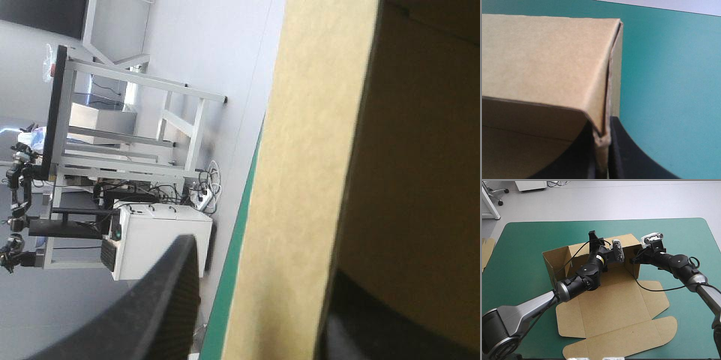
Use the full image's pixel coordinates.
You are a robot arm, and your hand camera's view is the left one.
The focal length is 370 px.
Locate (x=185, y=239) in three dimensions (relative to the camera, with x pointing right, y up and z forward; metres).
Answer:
(-0.016, -0.023, 0.111)

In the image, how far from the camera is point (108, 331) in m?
0.069

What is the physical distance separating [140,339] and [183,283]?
0.030 m

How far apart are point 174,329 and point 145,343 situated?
22 millimetres

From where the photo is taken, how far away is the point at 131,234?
239.6 centimetres

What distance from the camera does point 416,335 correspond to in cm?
6.4

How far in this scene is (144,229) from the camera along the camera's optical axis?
2.424 m

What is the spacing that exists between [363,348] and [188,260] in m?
0.052

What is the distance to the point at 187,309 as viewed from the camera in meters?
0.099

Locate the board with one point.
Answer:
(322,150)

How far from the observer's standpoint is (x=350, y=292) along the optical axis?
0.265ft

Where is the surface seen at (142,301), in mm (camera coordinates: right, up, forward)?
(-20, -30, 80)

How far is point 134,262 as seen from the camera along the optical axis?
7.928 ft

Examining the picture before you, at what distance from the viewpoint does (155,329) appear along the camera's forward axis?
6.8 centimetres
